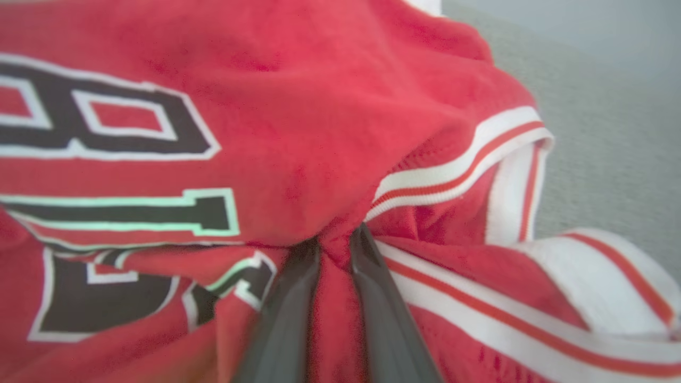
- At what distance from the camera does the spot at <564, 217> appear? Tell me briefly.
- Somewhere near 5.1 inches.
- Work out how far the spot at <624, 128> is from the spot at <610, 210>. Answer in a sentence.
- That's roughly 2.8 inches.
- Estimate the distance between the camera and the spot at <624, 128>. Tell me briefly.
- About 6.4 inches from the camera.
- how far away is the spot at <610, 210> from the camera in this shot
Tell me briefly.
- Depth: 5.3 inches.
